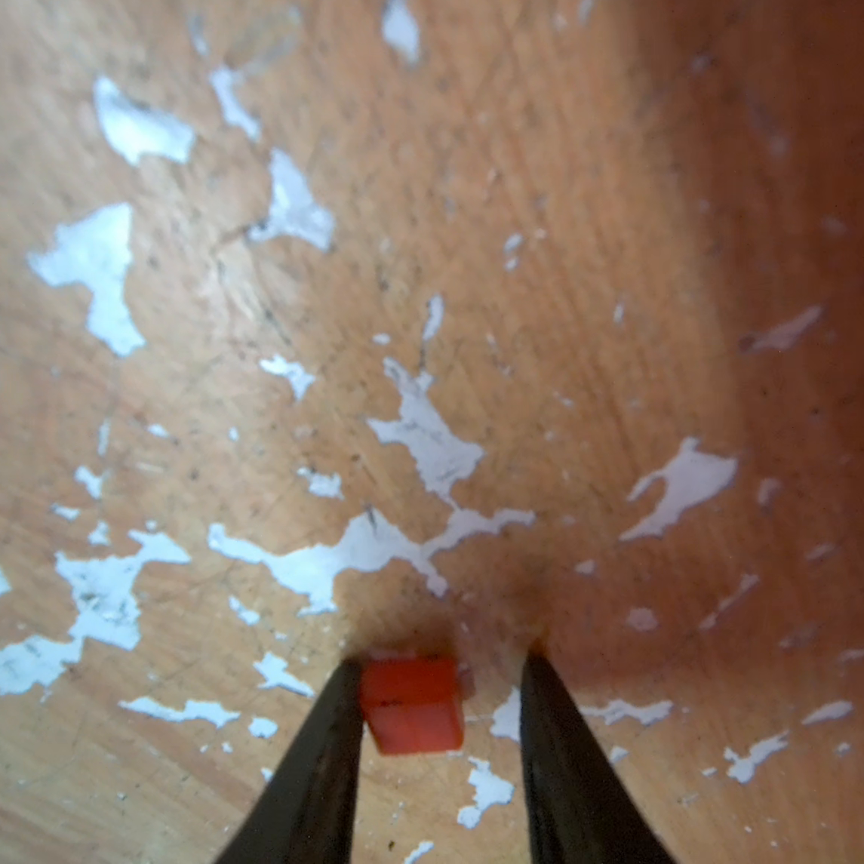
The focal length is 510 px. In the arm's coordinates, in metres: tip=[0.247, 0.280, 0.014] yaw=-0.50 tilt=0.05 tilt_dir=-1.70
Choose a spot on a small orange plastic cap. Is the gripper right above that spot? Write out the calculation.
Small orange plastic cap: pixel (411, 704)
Going straight down, the gripper lands at: (446, 689)
Offset right in the image ≈ -0.006 m
Offset up in the image ≈ 0.003 m
Image right, in the arm's axes = (cos(yaw), sin(yaw)) = (cos(-0.50), sin(-0.50)) = (0.878, -0.479)
Image up, in the arm's axes = (-sin(yaw), cos(yaw)) = (0.479, 0.878)
Move = offset right × image right + offset up × image up = -0.006 × (0.878, -0.479) + 0.003 × (0.479, 0.878) = (-0.004, 0.006) m
Goal = tip + move = (0.247, 0.280) + (-0.004, 0.006) = (0.243, 0.286) m
Length of the move = √((-0.004)² + 0.006²) = 0.007 m
Lined up (within 0.02 m)? 0.007 < 0.02, so yes
